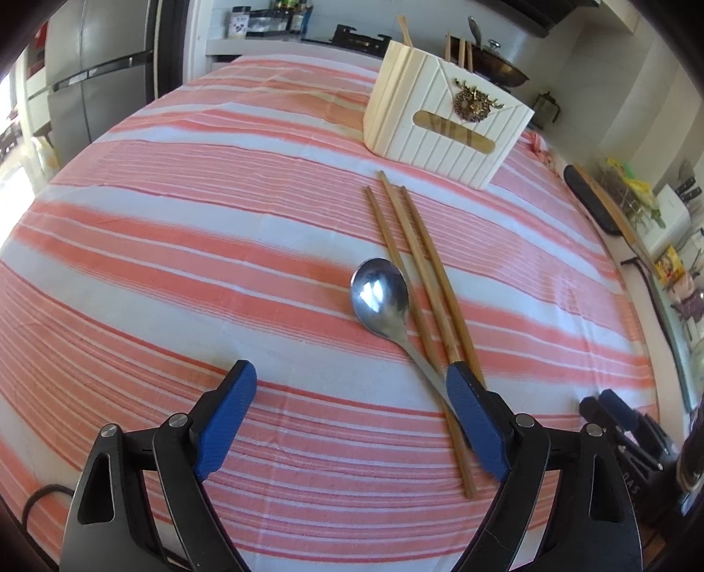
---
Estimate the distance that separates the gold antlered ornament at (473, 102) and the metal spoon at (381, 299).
Approximately 0.21 meters
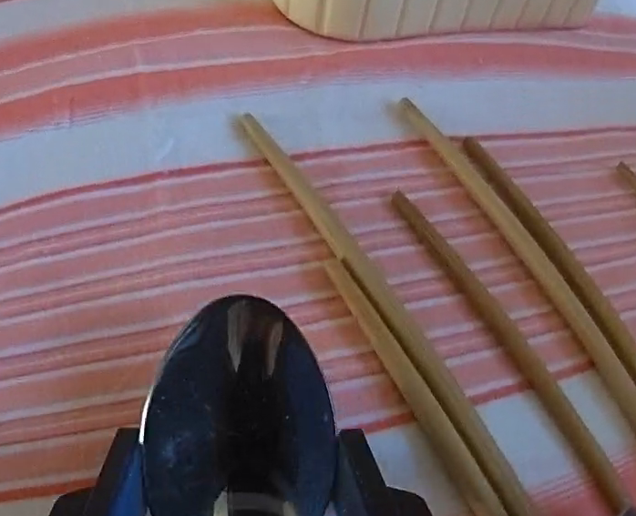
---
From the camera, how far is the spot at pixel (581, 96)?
Approximately 0.20 meters
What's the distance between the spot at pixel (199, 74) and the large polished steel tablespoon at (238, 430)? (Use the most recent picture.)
Approximately 0.12 meters
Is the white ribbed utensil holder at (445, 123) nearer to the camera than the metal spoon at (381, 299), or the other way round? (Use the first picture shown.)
The metal spoon
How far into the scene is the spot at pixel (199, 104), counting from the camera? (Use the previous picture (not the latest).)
Approximately 0.25 meters
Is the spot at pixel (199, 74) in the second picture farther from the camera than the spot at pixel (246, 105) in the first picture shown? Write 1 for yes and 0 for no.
0
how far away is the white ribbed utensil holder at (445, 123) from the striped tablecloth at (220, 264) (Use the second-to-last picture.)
Approximately 0.24 meters
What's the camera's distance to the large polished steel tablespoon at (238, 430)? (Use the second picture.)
Approximately 0.10 meters
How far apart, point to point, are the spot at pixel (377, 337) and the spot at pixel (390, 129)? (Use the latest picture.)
Approximately 0.07 meters
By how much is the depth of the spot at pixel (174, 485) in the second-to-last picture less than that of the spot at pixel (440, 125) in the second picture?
0.14 meters
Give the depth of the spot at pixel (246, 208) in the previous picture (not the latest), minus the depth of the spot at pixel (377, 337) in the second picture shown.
0.03 meters
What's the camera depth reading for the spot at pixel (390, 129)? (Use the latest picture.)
Approximately 0.17 meters
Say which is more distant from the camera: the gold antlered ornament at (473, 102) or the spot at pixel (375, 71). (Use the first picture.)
The spot at pixel (375, 71)
